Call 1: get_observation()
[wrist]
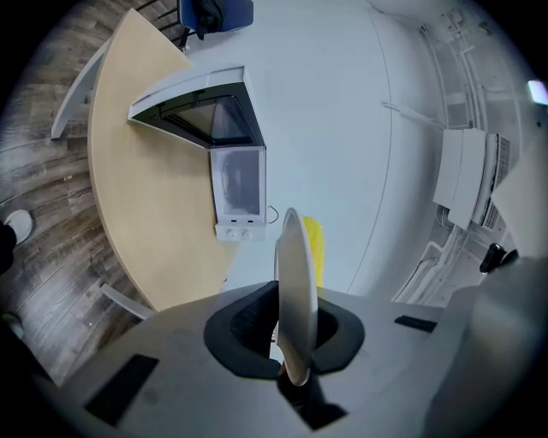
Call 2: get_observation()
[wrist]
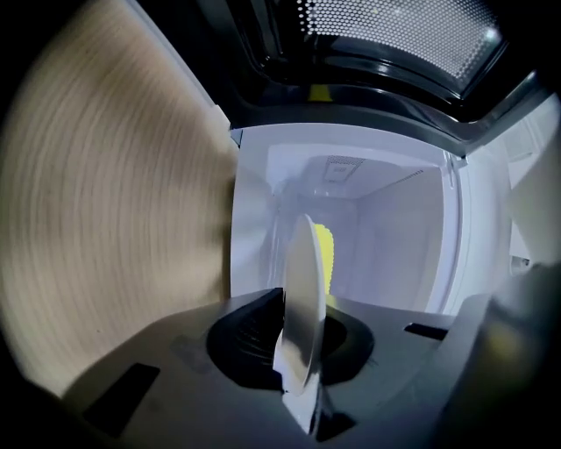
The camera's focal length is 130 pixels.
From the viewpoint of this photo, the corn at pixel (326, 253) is 123 mm away.
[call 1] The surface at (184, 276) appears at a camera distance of 342 mm.
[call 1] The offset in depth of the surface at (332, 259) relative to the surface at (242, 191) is 772 mm.
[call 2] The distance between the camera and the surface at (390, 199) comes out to 180 mm.
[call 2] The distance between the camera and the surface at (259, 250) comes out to 111 mm.
